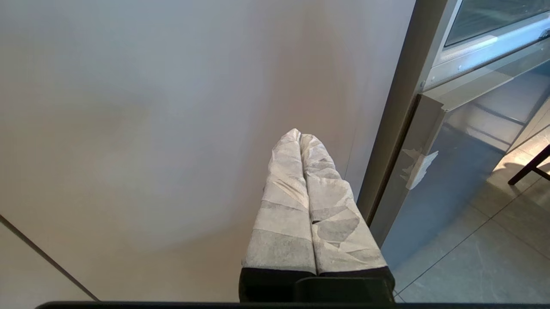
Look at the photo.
In this picture, how far from the camera is pixel (533, 188) (centimeters)?
Roughly 132cm
Tell me by how much pixel (508, 228) is farther from the camera than pixel (287, 113). I need it in centimeters.
Roughly 81cm
Report the depth difference of pixel (400, 152) with respect to pixel (252, 134). I need it in centimeters.
Roughly 22cm
Relative to the camera, is pixel (401, 265) nearer than pixel (166, 219)? Return a boolean.
False
Estimate the real-world distance between pixel (287, 113) and pixel (400, 152). I need it in centimeters.
Roughly 32cm
